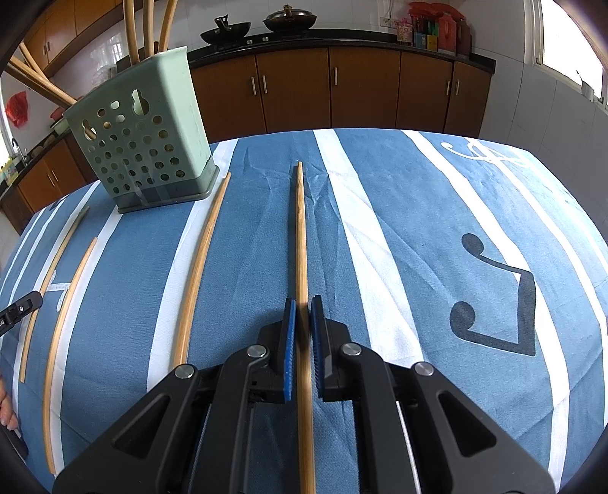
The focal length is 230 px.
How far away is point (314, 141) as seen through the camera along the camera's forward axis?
26.8 cm

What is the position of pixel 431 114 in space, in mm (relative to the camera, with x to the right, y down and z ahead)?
(821, -851, 1165)

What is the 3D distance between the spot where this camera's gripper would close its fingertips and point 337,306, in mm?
19

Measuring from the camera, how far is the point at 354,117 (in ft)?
3.959

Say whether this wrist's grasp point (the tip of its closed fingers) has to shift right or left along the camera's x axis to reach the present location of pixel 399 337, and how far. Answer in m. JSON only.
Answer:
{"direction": "right", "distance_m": 0.051}

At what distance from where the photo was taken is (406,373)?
6.9 centimetres

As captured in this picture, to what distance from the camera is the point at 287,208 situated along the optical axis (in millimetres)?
188

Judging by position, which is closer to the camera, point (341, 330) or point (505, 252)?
point (341, 330)

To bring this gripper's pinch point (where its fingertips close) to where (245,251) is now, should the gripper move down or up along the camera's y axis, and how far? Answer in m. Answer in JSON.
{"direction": "up", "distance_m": 0.033}

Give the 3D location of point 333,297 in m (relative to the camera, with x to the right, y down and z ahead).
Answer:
(0.017, 0.030, 0.135)

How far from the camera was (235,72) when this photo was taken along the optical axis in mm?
937

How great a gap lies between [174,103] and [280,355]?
0.183 metres

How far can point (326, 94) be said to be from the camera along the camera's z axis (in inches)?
43.07

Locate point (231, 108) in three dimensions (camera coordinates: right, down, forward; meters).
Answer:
(-0.401, -0.768, 1.093)

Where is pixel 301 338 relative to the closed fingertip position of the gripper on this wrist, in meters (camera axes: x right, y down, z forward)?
(-0.002, 0.011, -0.013)

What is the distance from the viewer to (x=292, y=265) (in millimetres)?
152

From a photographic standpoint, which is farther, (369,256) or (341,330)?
(369,256)

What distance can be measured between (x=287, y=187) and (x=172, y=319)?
0.146 metres

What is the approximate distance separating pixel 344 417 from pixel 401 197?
17.5 centimetres

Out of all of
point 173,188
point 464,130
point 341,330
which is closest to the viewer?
point 341,330

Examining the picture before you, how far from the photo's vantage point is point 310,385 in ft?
0.333

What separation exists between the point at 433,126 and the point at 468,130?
328mm

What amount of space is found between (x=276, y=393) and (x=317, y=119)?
139.1cm

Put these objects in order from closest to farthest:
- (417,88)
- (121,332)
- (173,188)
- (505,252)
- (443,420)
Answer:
(443,420), (121,332), (505,252), (173,188), (417,88)

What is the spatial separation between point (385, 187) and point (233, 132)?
1.280m

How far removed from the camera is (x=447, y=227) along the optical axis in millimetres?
166

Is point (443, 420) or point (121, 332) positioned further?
point (121, 332)
